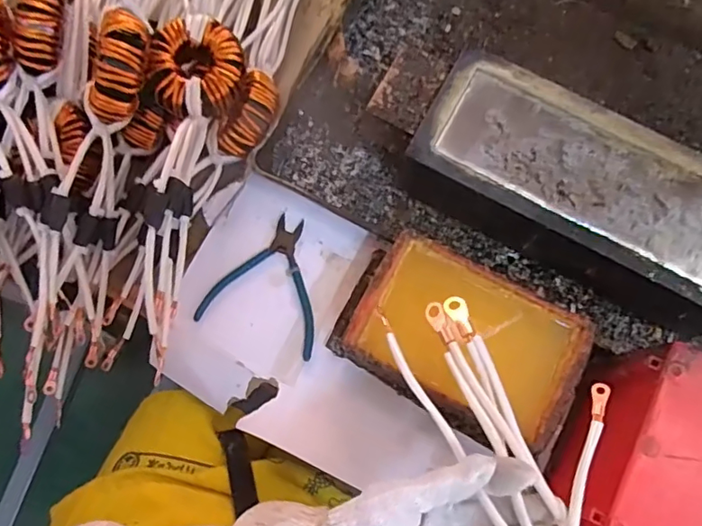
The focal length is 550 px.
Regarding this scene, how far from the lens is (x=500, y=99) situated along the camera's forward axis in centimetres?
56.4

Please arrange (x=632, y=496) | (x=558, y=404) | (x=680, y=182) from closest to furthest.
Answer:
(x=632, y=496) < (x=558, y=404) < (x=680, y=182)

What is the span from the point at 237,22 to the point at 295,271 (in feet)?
0.894

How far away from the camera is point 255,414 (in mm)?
512

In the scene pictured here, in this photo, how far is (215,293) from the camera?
0.552m

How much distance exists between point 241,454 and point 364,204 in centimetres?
29.1

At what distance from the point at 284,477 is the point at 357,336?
0.174m

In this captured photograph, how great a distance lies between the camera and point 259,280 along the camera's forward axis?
0.565m

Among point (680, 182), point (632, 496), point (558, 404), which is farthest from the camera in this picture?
point (680, 182)

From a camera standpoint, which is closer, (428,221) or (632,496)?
(632,496)

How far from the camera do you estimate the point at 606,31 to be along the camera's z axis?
0.704 meters

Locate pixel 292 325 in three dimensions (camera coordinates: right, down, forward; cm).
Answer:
(-6.1, 6.5, 55.3)

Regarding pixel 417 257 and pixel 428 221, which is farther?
pixel 428 221

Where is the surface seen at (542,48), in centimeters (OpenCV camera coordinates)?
(21.8, -24.5, 68.7)

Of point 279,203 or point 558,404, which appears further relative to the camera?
point 279,203

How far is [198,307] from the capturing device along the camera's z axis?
54.4 cm

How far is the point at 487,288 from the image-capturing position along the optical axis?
520mm

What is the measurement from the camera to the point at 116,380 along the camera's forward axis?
3.726 ft

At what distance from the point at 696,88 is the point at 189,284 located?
0.613 m

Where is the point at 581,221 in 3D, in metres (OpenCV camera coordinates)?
(0.210, -0.036, 0.533)

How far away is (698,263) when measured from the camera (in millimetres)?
530

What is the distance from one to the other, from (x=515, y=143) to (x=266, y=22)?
0.293 m

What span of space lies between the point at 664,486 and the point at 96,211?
0.535m
